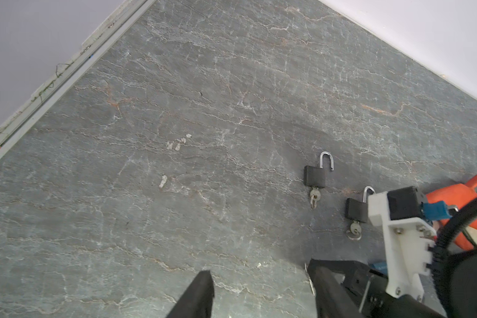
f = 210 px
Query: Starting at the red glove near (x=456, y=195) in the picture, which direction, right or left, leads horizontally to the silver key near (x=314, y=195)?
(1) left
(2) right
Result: 1
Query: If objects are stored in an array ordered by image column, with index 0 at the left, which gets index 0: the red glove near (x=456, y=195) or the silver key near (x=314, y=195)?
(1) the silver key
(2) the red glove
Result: 1
